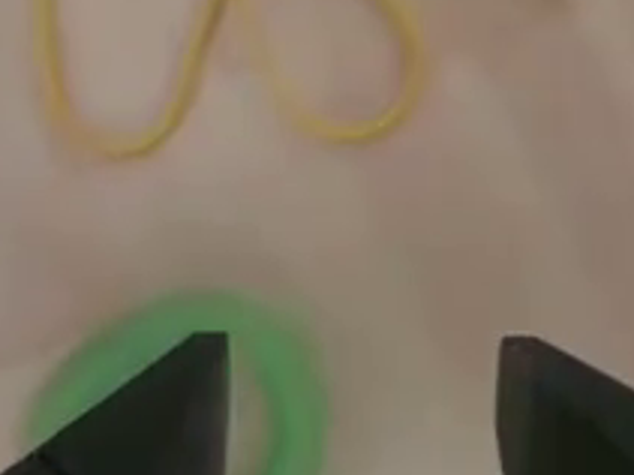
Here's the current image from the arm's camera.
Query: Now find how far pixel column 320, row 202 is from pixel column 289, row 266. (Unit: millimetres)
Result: 12 mm
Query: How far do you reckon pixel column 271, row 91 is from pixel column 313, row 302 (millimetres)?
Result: 37 mm
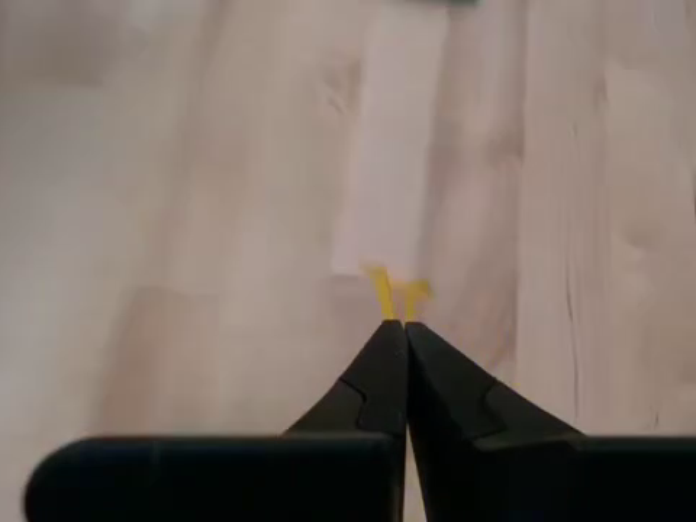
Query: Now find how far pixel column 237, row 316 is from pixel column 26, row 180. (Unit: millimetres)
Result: 129 mm
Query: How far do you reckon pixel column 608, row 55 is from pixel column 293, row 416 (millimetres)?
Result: 257 mm
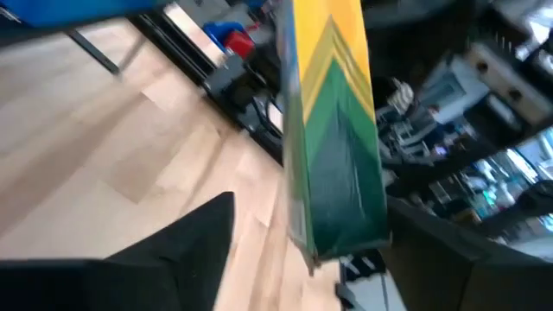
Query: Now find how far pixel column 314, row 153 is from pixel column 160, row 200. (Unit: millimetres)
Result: 292 mm
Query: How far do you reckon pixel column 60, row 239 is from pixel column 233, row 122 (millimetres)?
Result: 337 mm
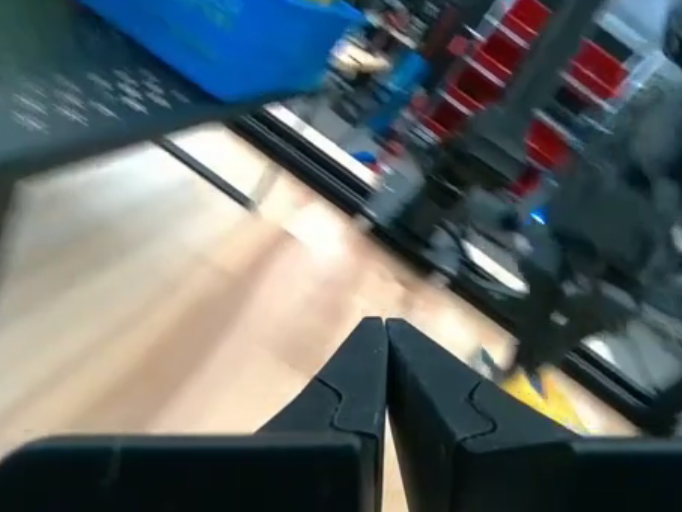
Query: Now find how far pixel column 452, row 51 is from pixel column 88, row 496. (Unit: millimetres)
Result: 3877 mm
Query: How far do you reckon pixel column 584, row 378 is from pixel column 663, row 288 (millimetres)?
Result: 336 mm
